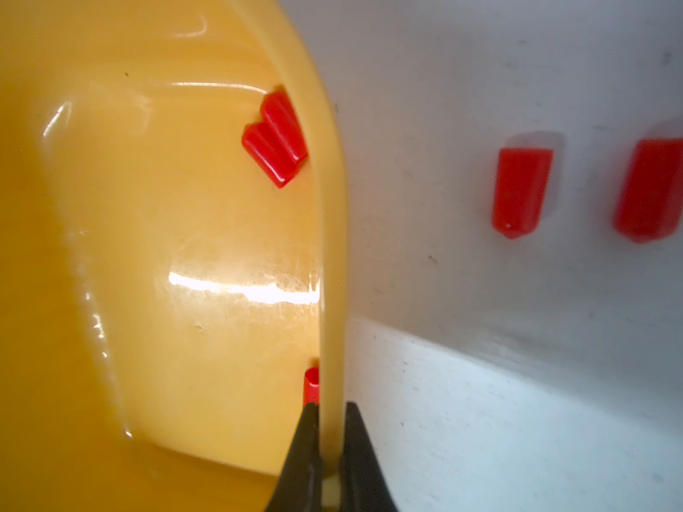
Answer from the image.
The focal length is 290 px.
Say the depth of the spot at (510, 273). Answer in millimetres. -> 100mm.
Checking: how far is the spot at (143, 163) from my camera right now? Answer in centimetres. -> 11.5cm.
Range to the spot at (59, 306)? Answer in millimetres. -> 133mm.
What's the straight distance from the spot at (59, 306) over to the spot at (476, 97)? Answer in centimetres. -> 19.9cm.
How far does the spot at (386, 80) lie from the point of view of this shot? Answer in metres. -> 0.095m.
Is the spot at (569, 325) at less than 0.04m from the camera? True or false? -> False.
